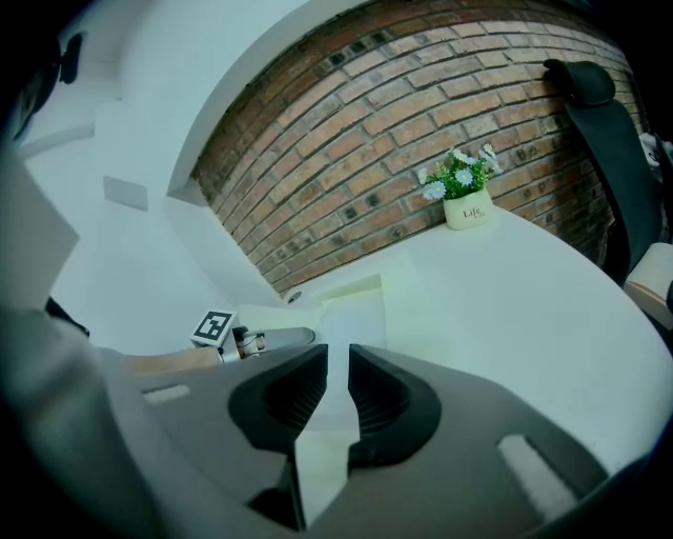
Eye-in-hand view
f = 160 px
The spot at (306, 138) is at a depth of 373 mm.
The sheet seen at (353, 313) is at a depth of 328 mm.
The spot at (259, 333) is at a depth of 212 mm.
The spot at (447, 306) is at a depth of 210 mm.
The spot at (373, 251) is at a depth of 508 mm.
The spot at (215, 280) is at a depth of 529 mm.
